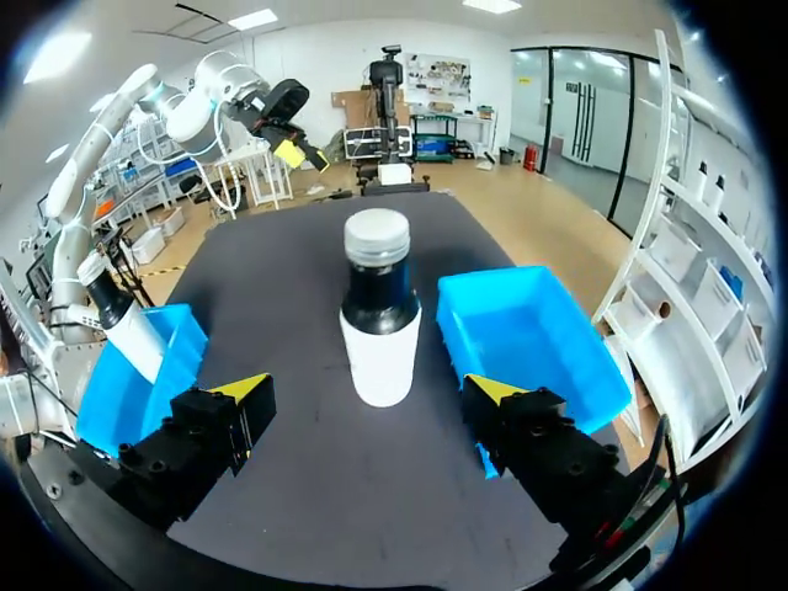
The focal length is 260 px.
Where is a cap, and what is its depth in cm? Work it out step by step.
Pixel: (376, 233)
Edges: (345, 237), (409, 237)
Size in the image = 409 − 345 = 64 px
True size ≈ 3.8 cm
Distance = focal length × true size / size in the image = 260 × 3.8 / 64 = 15.4 cm
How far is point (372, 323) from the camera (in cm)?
17.9
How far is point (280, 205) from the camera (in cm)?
260.4
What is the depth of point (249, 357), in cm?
31.1
